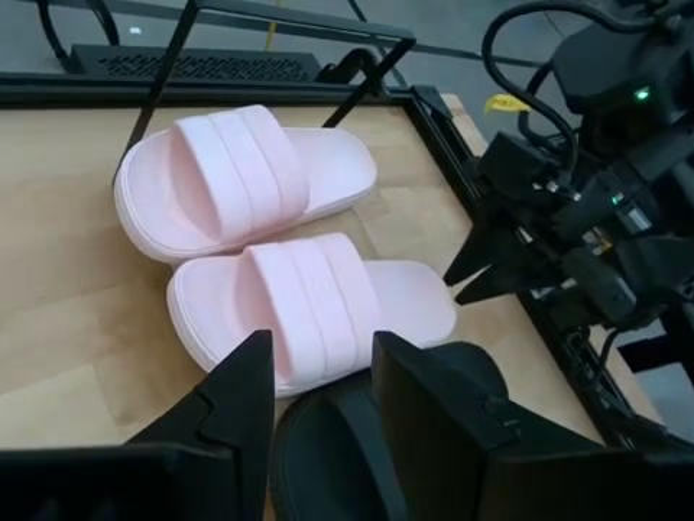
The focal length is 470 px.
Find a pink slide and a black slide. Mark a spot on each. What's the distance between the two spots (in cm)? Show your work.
Pink slide: at (227, 178), depth ≈ 30.6 cm
Black slide: at (333, 478), depth ≈ 28.1 cm
Offset in the image plane ≈ 19.6 cm
Depth offset = 30.6 - 28.1 = 2.5 cm
Straight-line distance = sqrt(offset in the image plane^2 + depth offset^2) = sqrt(19.6^2 + 2.5^2) = 19.8 cm
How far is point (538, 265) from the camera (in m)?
0.351
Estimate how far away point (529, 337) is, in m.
0.592
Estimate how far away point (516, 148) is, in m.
0.329
